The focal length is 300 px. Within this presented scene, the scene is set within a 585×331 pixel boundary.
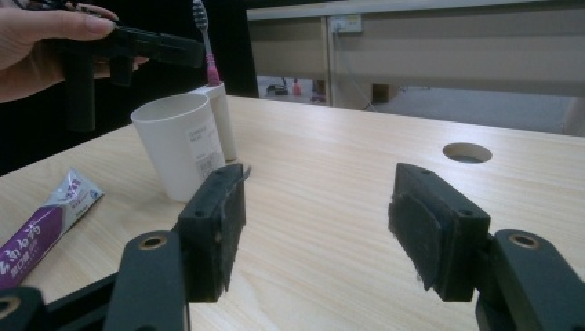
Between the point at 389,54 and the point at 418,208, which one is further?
the point at 389,54

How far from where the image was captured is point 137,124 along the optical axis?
0.902 ft

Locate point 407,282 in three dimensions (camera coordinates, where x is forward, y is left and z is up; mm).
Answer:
(208, -81, -81)

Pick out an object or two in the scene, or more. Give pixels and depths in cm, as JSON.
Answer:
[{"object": "tube", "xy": [42, 221], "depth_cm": 27.0}, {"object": "cup", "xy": [180, 145], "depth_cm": 28.1}]

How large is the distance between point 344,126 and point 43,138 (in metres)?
1.157

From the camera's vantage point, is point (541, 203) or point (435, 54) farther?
point (435, 54)

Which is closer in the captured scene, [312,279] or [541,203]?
[312,279]

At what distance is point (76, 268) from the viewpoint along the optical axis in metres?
0.256

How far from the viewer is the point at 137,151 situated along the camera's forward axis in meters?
0.450

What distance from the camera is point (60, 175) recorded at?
408mm

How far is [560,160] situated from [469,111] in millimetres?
1958

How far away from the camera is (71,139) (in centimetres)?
114.2

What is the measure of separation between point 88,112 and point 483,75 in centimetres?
152.5

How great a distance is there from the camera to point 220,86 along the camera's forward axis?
33.8cm

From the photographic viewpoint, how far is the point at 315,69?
1.783 meters

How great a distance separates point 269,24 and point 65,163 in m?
1.602

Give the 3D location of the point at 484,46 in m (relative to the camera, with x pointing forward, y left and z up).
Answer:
(1.278, -0.829, 0.513)

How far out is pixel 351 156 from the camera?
1.199 ft
